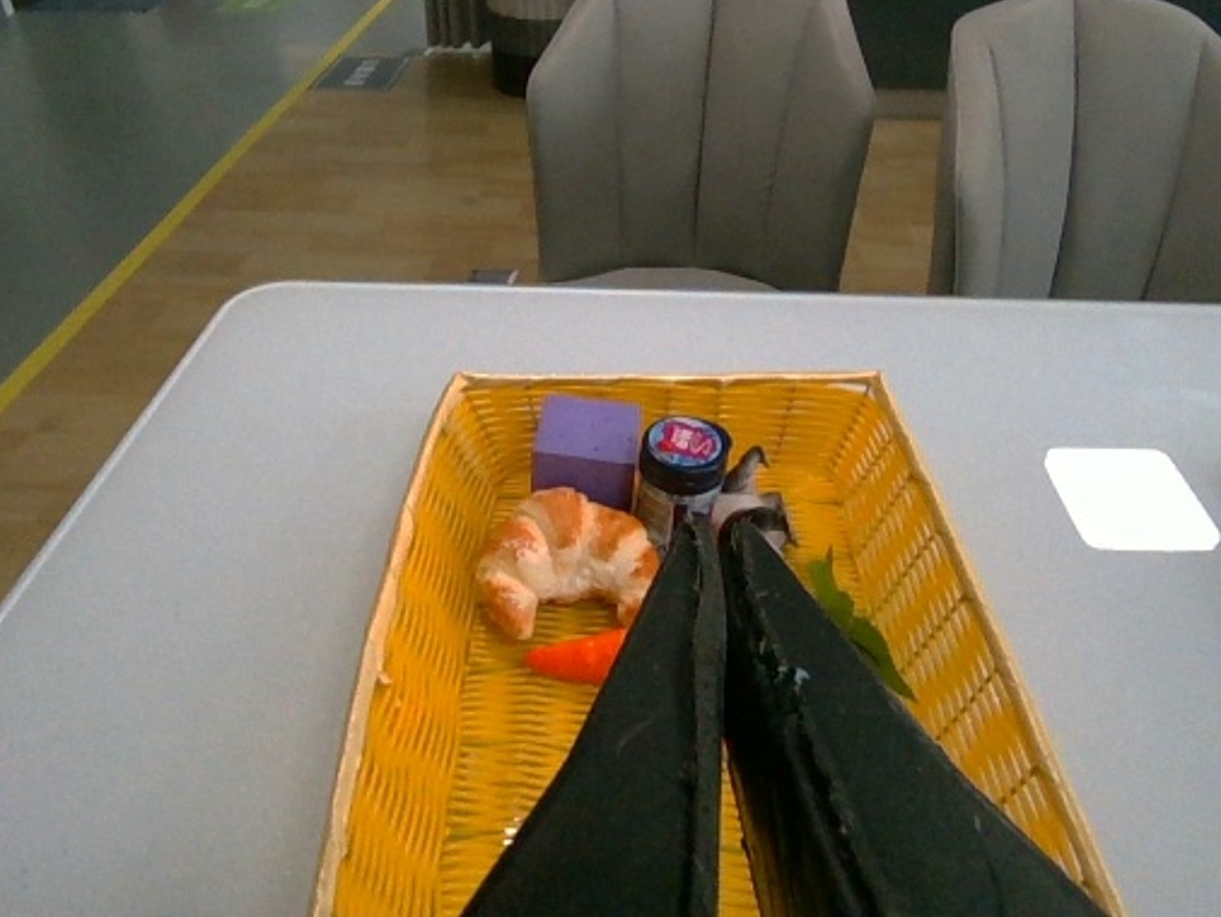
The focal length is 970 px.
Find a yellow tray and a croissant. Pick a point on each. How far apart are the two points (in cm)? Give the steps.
Yellow tray: pixel (462, 734), depth ≈ 44.9 cm
Croissant: pixel (568, 548), depth ≈ 50.4 cm
Gap in the image plane ≈ 8.9 cm
Depth gap = 50.4 - 44.9 = 5.5 cm
Total distance = sqrt(gap in the image plane^2 + depth gap^2) = sqrt(8.9^2 + 5.5^2) = 10.5 cm
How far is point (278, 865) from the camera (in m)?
0.405
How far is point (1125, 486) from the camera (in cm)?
63.4
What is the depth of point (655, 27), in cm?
115.4
